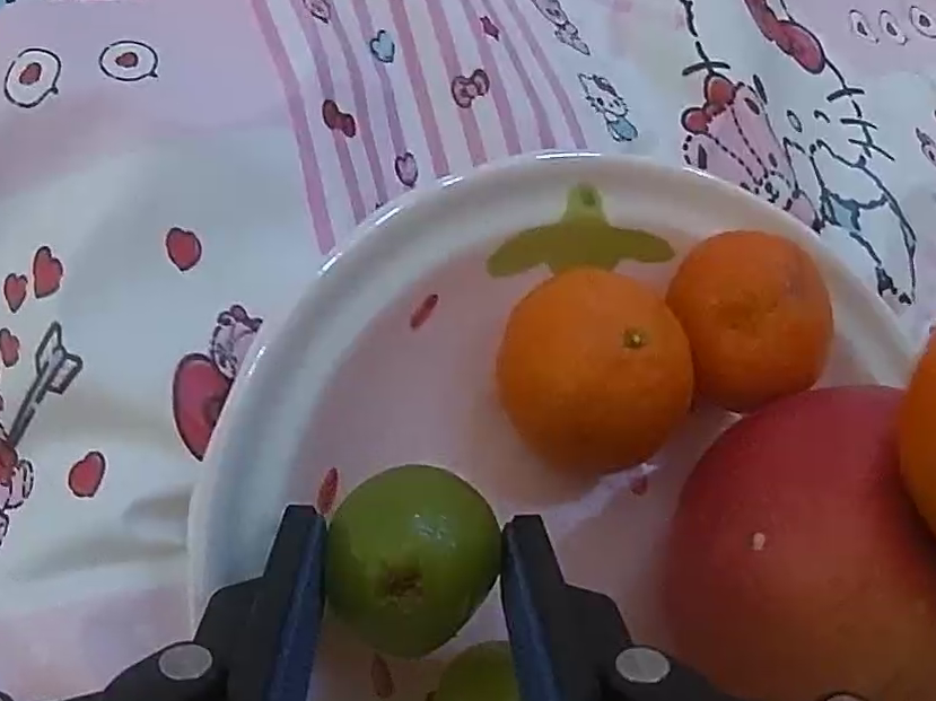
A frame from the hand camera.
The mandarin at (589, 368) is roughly 4 cm across.
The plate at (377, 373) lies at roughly 15 cm from the camera.
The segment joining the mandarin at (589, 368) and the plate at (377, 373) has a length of 4 cm.
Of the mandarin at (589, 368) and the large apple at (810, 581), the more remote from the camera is the mandarin.
